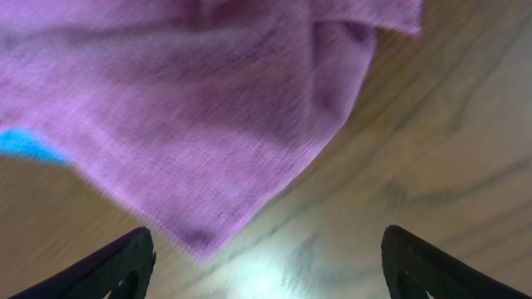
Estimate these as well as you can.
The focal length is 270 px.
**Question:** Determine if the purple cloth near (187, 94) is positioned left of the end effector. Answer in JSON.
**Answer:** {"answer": true}

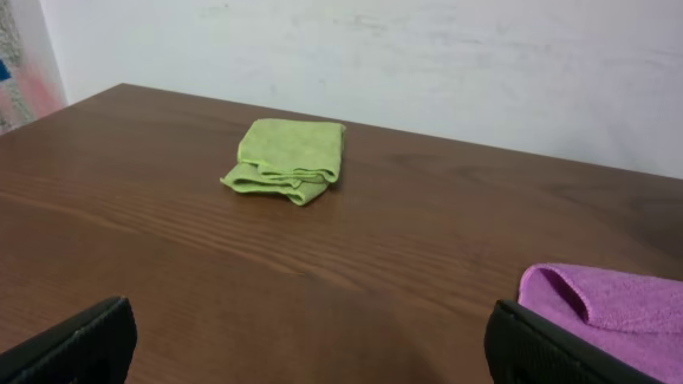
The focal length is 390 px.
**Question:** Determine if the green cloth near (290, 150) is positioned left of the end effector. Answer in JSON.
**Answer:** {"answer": true}

